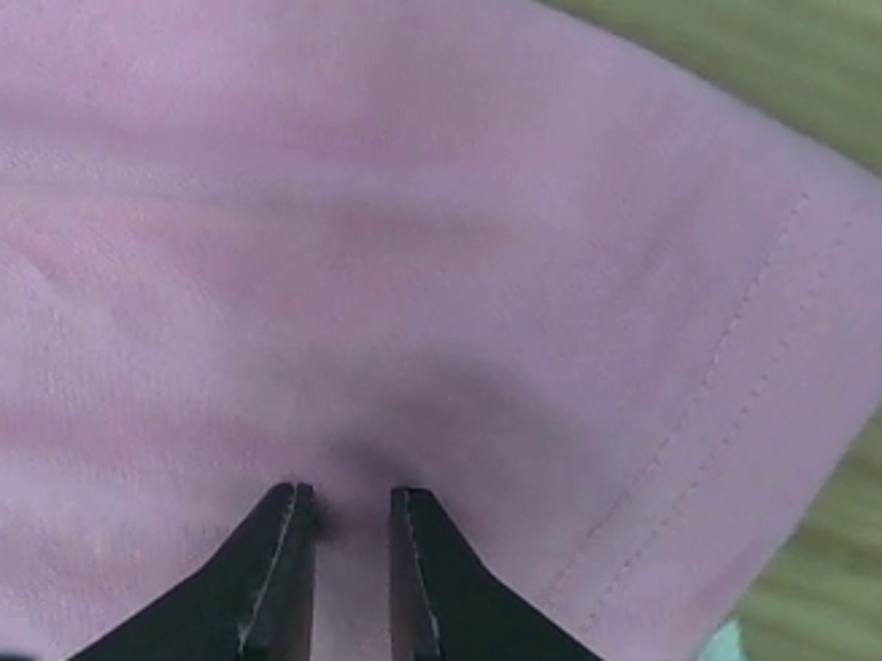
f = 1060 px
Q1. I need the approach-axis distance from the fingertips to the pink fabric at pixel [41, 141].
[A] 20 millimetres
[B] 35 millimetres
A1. B

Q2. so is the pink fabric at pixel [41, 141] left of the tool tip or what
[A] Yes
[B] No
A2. A

